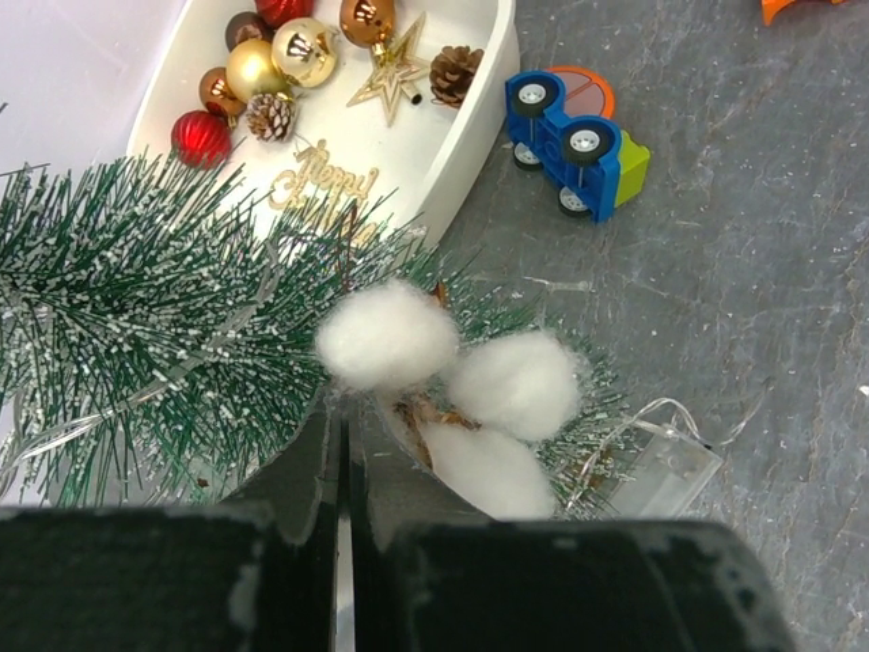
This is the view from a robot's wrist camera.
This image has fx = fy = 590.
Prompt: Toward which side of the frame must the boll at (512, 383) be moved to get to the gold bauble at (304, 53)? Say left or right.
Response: Left.

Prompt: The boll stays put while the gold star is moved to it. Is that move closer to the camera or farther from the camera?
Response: Closer.

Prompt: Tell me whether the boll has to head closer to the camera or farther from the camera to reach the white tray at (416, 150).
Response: Farther.

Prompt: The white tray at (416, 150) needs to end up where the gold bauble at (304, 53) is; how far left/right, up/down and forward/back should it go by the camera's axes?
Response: 90mm to the left, 95mm up, 40mm forward.

